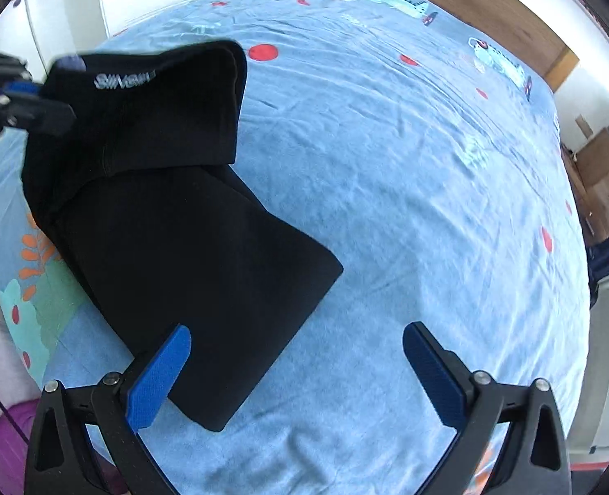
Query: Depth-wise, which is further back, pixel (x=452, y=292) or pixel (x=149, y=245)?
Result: pixel (x=452, y=292)
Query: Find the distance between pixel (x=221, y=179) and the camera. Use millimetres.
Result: 180 mm
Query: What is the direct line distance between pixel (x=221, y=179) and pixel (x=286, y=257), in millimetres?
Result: 84 mm
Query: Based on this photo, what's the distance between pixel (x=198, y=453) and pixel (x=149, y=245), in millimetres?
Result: 153 mm
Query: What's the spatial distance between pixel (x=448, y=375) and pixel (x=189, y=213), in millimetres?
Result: 163 mm
